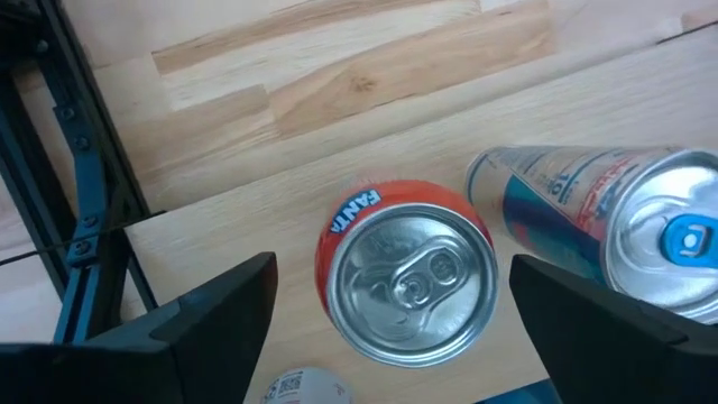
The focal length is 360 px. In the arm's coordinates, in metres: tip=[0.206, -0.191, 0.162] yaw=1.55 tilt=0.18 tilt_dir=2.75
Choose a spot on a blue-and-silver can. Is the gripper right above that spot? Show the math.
Blue-and-silver can: at (607, 225)
Spot straight below the gripper: (394, 265)
Gap right in the picture ≈ 0.062 m
Gap up in the picture ≈ 0.013 m
Picture right, in the arm's axes = (cos(yaw), sin(yaw)) = (cos(1.55), sin(1.55)) = (0.021, 1.000)
Picture up, in the arm's axes = (-sin(yaw), cos(yaw)) = (-1.000, 0.021)
Move = gap right * picture right + gap up * picture up = 0.062 * (0.021, 1.000) + 0.013 * (-1.000, 0.021) = (-0.012, 0.062) m
New position = tip + move = (0.206, -0.191) + (-0.012, 0.062) = (0.194, -0.129) m
Distance to move = sqrt((-0.012)^2 + 0.062^2) = 0.063 m
Lined up (within 0.02 m)? 0.063 >= 0.02, so no
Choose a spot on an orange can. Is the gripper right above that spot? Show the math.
Orange can: at (406, 279)
Spot straight below the gripper: (394, 265)
Gap right in the picture ≈ 0.004 m
Gap up in the picture ≈ -0.005 m
Picture right, in the arm's axes = (cos(yaw), sin(yaw)) = (cos(1.55), sin(1.55)) = (0.021, 1.000)
Picture up, in the arm's axes = (-sin(yaw), cos(yaw)) = (-1.000, 0.021)
Move = gap right * picture right + gap up * picture up = 0.004 * (0.021, 1.000) + (-0.005) * (-1.000, 0.021) = (0.005, 0.004) m
New position = tip + move = (0.206, -0.191) + (0.005, 0.004) = (0.211, -0.187) m
Distance to move = sqrt(0.005^2 + 0.004^2) = 0.006 m
Lined up (within 0.02 m)? 0.006 < 0.02, so yes
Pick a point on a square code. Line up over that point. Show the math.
Square code: at (294, 386)
Spot straight below the gripper: (394, 265)
Gap right in the picture ≈ -0.047 m
Gap up in the picture ≈ -0.115 m
Picture right, in the arm's axes = (cos(yaw), sin(yaw)) = (cos(1.55), sin(1.55)) = (0.021, 1.000)
Picture up, in the arm's axes = (-sin(yaw), cos(yaw)) = (-1.000, 0.021)
Move = gap right * picture right + gap up * picture up = -0.047 * (0.021, 1.000) + (-0.115) * (-1.000, 0.021) = (0.114, -0.049) m
New position = tip + move = (0.206, -0.191) + (0.114, -0.049) = (0.320, -0.240) m
Distance to move = sqrt(0.114^2 + (-0.049)^2) = 0.124 m
Already lined up (within 0.02 m)? 0.124 >= 0.02, so no
